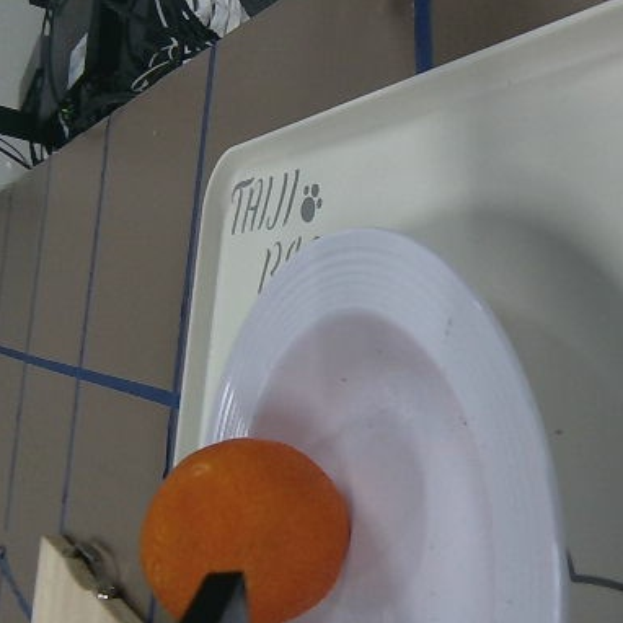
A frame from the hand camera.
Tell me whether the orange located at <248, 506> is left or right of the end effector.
left
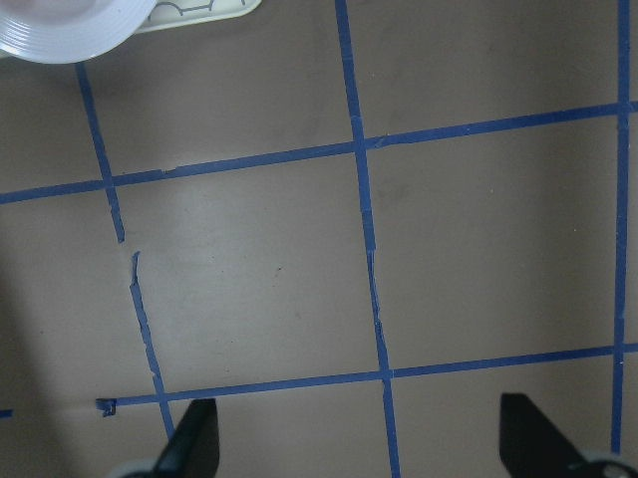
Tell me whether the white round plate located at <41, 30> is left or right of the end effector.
left
